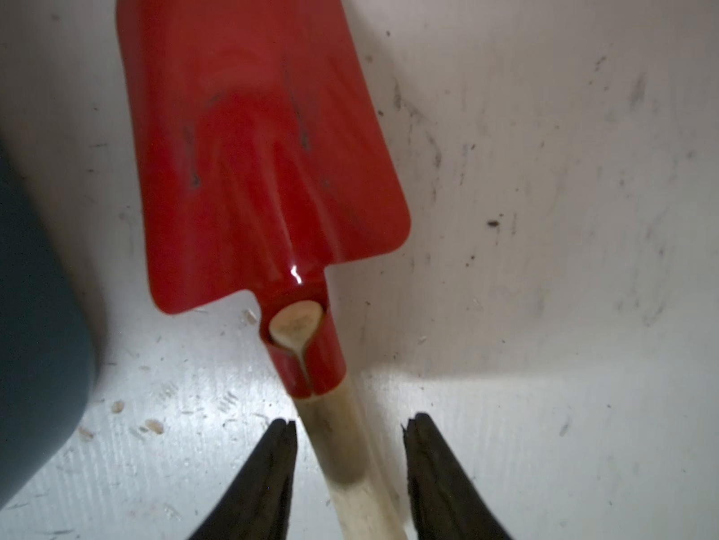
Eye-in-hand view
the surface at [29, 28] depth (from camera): 8.1 cm
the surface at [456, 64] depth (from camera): 9.6 cm
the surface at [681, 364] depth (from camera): 12.5 cm
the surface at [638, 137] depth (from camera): 10.6 cm
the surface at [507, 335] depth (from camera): 11.6 cm
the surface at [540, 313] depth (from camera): 11.5 cm
